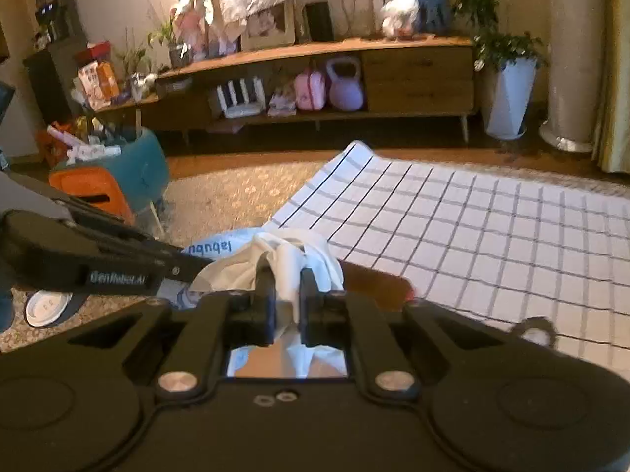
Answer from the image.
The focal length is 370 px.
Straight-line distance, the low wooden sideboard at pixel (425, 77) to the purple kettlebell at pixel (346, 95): 0.4 metres.
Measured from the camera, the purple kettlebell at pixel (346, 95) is 1.7 metres away.
